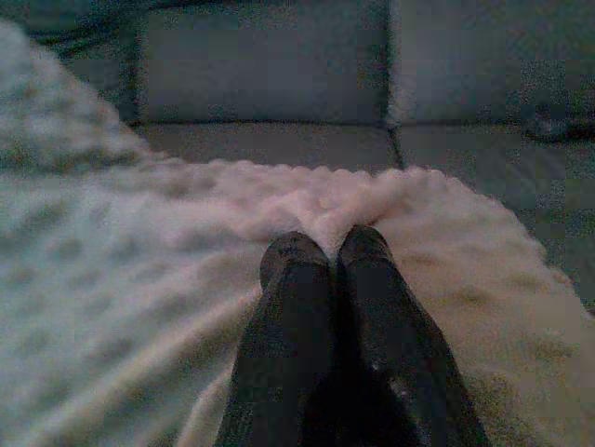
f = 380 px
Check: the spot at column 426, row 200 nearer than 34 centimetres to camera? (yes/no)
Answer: yes
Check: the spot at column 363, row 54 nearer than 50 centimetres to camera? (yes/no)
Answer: no
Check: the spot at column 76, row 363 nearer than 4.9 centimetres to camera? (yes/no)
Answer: no
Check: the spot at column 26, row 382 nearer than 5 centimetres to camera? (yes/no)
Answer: no
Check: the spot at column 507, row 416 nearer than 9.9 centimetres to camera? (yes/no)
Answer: yes
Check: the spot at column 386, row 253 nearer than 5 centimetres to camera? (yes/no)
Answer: no
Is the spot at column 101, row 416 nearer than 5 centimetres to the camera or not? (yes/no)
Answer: no
